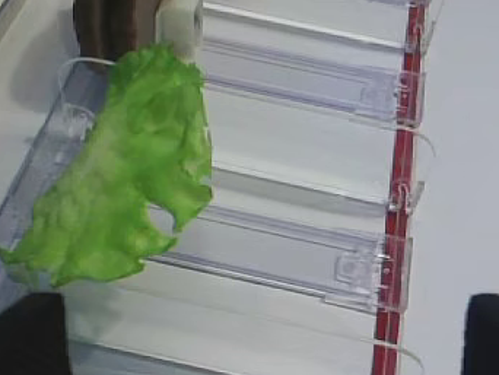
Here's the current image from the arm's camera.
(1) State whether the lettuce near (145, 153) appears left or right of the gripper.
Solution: Left.
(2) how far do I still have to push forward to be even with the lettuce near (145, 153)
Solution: 147 millimeters.
